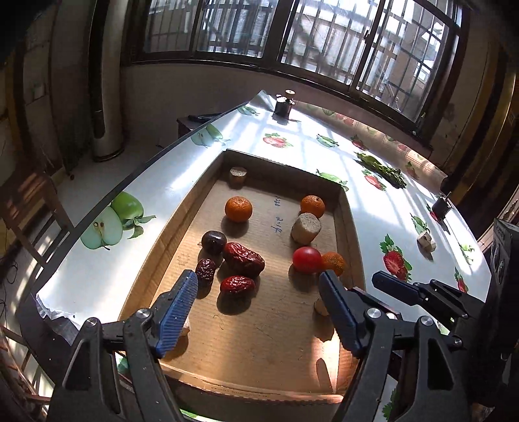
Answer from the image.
The real-world distance between the red tomato @ [307, 260] and the cardboard tray @ [267, 346] is approximately 4 inches.
The range from the camera to the cardboard tray is 6 inches.
From the image, the width of the small red date @ [244, 261] is estimated at 1 inch.
Looking through the camera, the red tomato is about 8 inches away.
